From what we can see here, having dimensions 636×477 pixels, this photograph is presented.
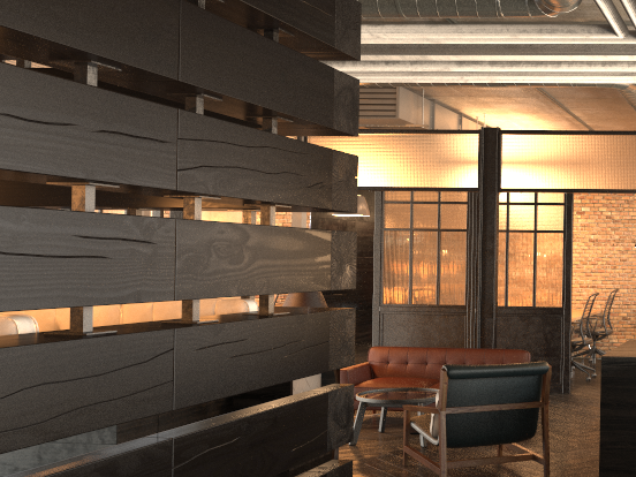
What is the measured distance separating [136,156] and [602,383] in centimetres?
361

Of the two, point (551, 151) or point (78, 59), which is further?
point (551, 151)

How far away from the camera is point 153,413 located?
3.70 metres

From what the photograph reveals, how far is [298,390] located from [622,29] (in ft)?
8.19

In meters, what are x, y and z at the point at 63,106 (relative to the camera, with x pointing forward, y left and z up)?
(3.32, 0.69, 0.38)

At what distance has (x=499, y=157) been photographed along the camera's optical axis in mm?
9515

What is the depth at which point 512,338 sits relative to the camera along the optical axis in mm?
10508

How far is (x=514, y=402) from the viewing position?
624 cm

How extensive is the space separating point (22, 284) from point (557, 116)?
28.0 feet

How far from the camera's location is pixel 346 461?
16.8ft

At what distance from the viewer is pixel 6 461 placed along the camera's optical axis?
10.5 feet

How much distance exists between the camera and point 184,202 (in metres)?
4.16

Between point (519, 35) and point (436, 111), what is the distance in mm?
4781

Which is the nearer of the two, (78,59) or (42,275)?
(42,275)

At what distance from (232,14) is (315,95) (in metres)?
0.52

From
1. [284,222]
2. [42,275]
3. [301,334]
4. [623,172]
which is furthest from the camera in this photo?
[284,222]

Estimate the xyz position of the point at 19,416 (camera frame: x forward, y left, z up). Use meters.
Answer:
(3.17, 0.77, -0.50)

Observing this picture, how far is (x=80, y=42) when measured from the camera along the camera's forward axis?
3.38 metres

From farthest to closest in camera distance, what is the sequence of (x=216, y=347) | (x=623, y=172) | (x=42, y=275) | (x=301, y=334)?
(x=623, y=172) → (x=301, y=334) → (x=216, y=347) → (x=42, y=275)

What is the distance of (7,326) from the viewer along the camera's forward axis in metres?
3.64

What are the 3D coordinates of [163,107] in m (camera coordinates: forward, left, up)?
(3.74, 0.49, 0.44)

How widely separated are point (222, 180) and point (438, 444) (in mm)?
2877
